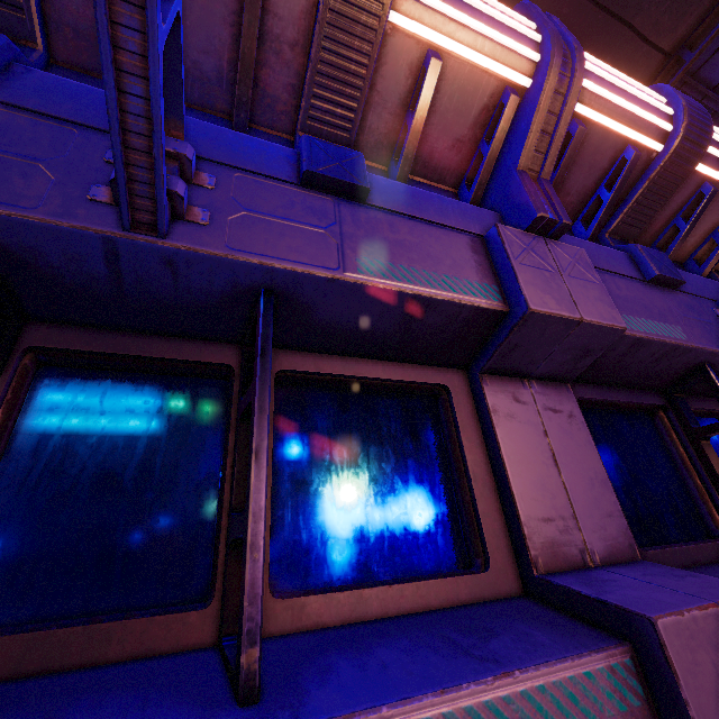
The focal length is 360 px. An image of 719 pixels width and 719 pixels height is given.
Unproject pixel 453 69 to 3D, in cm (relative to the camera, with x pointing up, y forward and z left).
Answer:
(204, 252, -66)

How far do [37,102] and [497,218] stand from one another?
9.21 feet

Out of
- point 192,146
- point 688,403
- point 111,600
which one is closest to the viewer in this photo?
point 111,600

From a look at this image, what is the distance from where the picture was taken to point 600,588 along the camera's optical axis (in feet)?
5.65

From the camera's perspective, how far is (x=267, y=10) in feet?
7.04

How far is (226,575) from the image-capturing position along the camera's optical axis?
1.48 m

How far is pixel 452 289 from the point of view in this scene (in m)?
2.17

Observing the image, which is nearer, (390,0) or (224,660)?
(224,660)

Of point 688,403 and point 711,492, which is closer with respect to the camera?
point 711,492

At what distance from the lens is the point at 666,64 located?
6047mm

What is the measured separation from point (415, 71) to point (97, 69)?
2.01 m

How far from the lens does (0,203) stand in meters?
1.41

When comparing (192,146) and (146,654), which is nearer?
(146,654)

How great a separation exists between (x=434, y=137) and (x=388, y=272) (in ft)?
4.92

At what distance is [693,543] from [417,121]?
3.74 meters

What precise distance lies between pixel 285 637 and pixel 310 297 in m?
1.55

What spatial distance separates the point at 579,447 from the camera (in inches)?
98.3

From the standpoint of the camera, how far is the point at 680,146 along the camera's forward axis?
10.3ft

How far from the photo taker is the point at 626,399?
3.17m

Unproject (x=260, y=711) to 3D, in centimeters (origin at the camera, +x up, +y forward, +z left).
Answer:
(-103, 105, 29)

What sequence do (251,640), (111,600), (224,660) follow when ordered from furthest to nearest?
(111,600) > (224,660) > (251,640)

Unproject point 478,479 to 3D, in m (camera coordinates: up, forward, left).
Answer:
(-0.74, 2.21, -0.73)

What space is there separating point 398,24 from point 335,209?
4.31 feet
